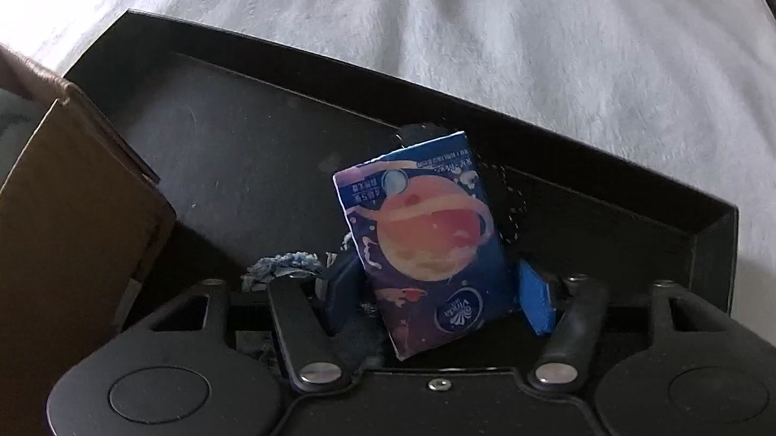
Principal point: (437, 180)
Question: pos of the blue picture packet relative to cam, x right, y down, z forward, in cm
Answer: (-0.8, 1.5, 11.8)

